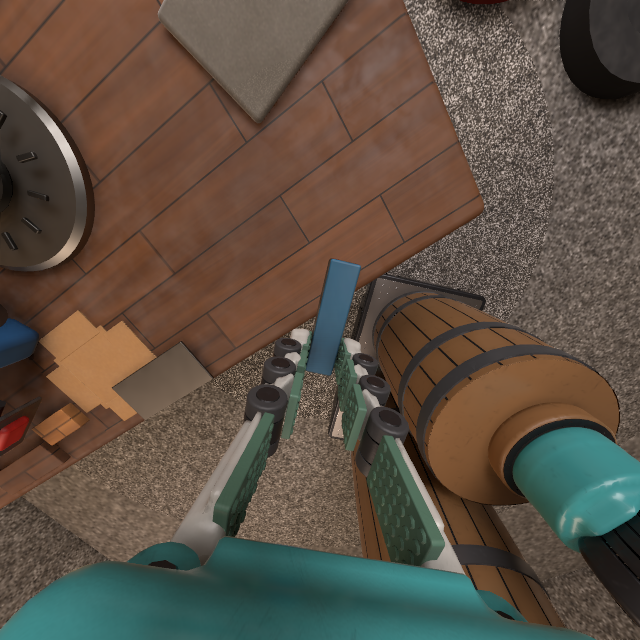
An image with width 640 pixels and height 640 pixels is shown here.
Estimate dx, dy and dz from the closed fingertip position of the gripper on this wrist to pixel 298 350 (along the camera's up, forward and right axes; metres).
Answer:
(0.009, -0.016, -0.014)

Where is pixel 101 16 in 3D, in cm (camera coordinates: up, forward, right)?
(37.8, 30.2, -27.2)

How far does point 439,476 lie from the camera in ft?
1.660

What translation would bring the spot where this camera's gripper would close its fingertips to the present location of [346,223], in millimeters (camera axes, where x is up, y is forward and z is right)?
(174, 225, 39)

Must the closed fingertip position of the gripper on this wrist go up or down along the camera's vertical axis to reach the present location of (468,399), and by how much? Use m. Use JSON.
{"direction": "down", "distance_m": 0.121}

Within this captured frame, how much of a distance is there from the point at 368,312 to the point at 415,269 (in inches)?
12.63

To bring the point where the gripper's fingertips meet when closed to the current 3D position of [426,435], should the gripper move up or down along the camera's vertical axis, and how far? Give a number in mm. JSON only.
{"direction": "down", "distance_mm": 205}

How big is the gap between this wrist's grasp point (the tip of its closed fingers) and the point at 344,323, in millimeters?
27

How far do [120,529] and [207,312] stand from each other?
89.52 inches

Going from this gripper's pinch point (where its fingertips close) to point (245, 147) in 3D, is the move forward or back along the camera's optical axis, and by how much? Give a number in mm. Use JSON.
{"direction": "forward", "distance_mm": 196}

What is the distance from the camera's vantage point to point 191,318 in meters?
0.425

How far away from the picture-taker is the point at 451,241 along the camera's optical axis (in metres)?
1.058

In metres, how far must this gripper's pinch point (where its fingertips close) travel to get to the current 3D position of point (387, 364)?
0.636

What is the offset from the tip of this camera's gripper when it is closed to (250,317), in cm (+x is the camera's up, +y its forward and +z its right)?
(3.0, 27.5, -12.3)

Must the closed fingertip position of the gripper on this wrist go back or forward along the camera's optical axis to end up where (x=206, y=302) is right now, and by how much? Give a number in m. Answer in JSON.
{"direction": "forward", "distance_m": 0.268}

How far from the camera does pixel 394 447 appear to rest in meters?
0.079

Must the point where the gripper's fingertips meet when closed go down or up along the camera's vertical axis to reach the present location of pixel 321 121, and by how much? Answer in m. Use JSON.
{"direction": "up", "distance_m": 0.298}

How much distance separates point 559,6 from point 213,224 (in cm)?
140.2

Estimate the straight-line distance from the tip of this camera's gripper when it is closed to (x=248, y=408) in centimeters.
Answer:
6.9

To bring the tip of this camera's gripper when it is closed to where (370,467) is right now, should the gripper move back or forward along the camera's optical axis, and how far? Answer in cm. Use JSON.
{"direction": "back", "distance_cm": 5.7}
